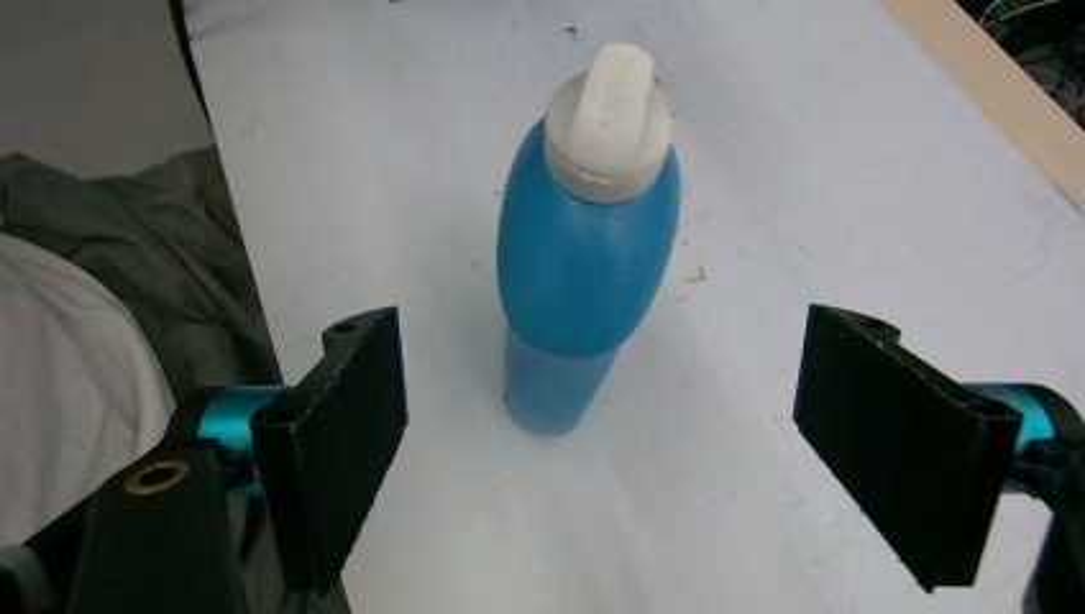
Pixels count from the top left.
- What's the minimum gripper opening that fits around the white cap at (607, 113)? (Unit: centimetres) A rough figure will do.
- 3 cm
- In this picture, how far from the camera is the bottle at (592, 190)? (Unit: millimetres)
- 138 mm
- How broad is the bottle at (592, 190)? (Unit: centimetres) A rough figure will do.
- 5 cm
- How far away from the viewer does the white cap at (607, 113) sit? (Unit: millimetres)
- 128 mm
